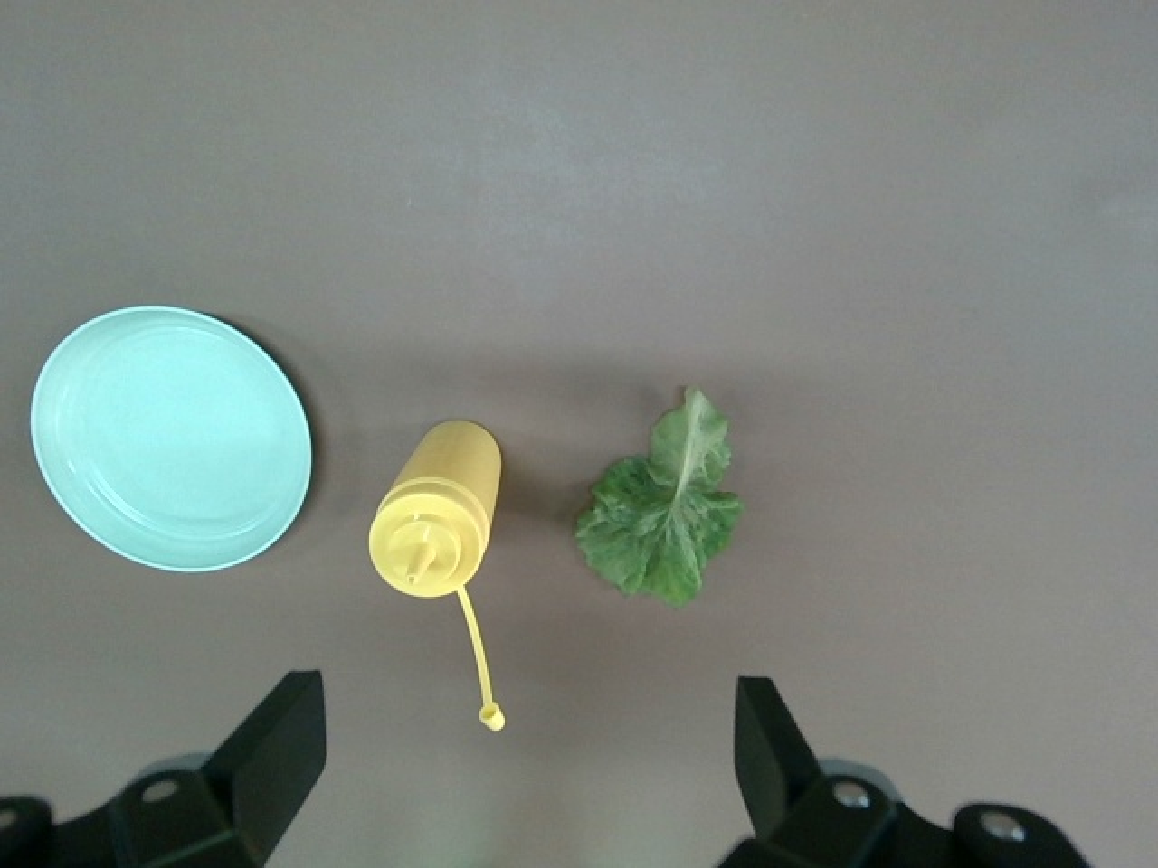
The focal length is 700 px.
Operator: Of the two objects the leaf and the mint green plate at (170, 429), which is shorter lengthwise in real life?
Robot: leaf
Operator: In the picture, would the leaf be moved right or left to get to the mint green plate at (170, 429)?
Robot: left
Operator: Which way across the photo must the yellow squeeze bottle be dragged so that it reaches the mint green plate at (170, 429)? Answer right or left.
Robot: left
